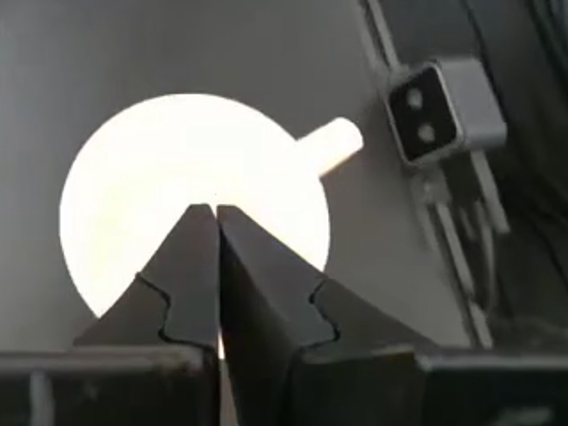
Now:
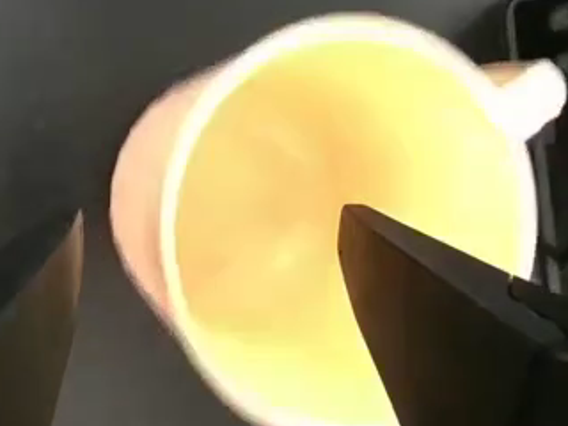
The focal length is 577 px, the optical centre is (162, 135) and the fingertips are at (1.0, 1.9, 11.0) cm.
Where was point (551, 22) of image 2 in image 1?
[409, 103]
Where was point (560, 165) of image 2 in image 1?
[455, 216]
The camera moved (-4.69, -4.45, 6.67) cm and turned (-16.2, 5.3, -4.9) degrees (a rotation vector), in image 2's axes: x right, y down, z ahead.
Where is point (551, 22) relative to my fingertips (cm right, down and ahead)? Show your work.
Same point in image 1: (409, 103)
Lens distortion: small
With the camera's turn undone = (409, 103) rotated by (16.2, -5.3, 4.9) degrees = (368, -44)
Disparity in x = 368 − 551 = -183 px
Pixels from centre = 368 − 162 = 206 px
Depth = (focal length × move right − pixels from centre × move ahead) / disparity = (577 × (-4.69) − 206 × 6.67) / (-183) = (-2706.13 − 1374.02) / (-183) = -4080.15 / (-183) = 22.3 cm
Right of the camera ≈ 15.2 cm
Down from the camera ≈ -4.4 cm
From the fingertips = (right, down, depth) − fingertips = (15.2, -4.4, 22.3) − (1.0, 1.9, 11.0) = (14.2, -6.3, 11.3) cm
If I closed now, would that point be between the fingertips? no
